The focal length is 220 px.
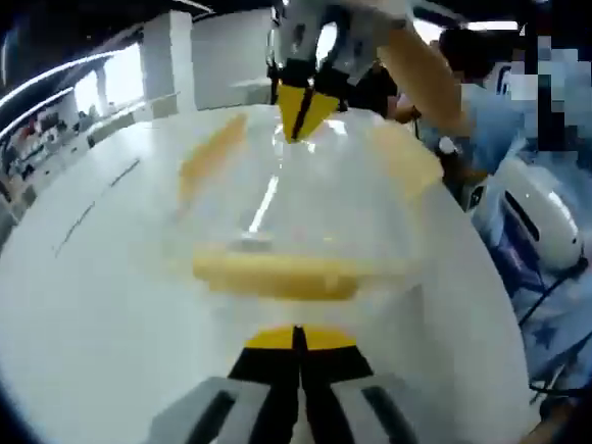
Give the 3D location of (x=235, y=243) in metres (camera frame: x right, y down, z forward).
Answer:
(-0.059, 0.021, 0.204)

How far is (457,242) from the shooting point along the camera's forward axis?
191 millimetres

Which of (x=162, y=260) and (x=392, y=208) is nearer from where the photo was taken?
(x=162, y=260)

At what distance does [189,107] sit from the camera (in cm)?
331.8

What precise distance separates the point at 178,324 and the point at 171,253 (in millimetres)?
83

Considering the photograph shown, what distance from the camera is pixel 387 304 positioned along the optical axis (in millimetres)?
146

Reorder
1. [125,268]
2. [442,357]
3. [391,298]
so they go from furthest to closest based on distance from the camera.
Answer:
[125,268]
[391,298]
[442,357]

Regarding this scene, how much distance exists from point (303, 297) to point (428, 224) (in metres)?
0.171

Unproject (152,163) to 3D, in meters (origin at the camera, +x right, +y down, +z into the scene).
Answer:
(-0.340, -0.139, 0.415)

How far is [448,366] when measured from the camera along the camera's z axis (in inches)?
3.79

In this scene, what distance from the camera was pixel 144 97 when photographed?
9.500 ft

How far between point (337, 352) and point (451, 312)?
0.126 metres

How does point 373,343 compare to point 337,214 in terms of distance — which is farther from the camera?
point 337,214

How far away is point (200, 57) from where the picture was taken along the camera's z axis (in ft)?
10.135

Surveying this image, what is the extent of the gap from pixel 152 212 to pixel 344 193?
0.872 feet

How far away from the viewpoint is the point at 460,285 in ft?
0.488

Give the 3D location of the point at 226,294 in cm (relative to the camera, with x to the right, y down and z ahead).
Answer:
(-5.6, 5.8, 15.9)

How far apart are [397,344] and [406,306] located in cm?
3.3

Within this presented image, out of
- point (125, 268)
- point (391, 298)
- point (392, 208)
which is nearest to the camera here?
point (391, 298)

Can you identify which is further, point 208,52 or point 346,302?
point 208,52

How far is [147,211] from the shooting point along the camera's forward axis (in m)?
0.258

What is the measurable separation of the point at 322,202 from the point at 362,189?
0.217 feet

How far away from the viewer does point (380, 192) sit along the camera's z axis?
27.0 centimetres
